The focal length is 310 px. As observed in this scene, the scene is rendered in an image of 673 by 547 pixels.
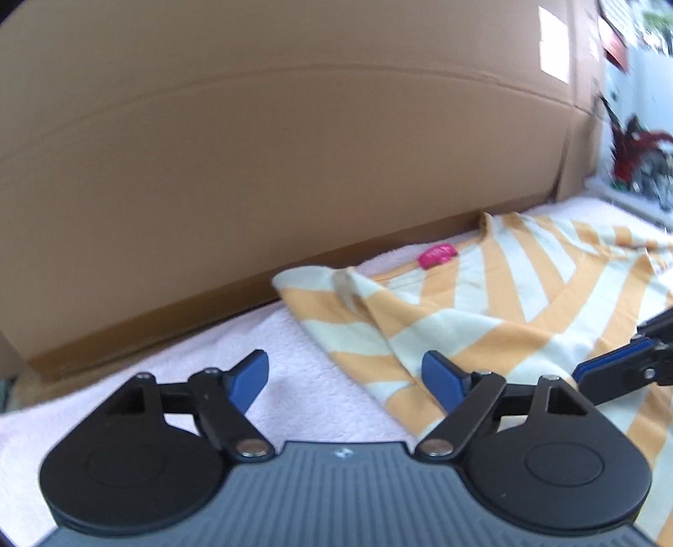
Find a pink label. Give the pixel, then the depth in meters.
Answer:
(436, 256), 0.293 meters

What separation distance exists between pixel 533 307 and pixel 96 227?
0.34 meters

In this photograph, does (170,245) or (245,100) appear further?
(170,245)

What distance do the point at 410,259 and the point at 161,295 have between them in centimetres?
22.6

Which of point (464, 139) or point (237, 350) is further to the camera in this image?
point (464, 139)

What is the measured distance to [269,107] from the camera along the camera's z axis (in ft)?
0.58

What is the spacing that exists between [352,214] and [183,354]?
18.2 cm

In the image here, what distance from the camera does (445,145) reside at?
0.868 feet

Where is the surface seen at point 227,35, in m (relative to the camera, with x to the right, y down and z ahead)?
(-0.073, -0.147, 0.137)

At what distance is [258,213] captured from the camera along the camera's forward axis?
0.706 ft

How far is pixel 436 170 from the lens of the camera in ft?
0.91

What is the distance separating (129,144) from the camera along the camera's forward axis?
0.14m

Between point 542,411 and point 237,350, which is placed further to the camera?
point 237,350

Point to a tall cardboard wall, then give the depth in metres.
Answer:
(295, 147), 0.203 metres

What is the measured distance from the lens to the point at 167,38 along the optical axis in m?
0.12

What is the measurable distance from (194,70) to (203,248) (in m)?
0.12

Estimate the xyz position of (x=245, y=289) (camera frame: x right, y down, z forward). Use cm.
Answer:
(-8.1, 0.9, 24.2)

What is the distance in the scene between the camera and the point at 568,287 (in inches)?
9.88

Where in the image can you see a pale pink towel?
[274, 349]

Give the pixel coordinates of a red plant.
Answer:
(635, 147)

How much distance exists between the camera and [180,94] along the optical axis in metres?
0.14

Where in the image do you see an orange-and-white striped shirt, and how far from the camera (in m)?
(505, 303), 0.240 m
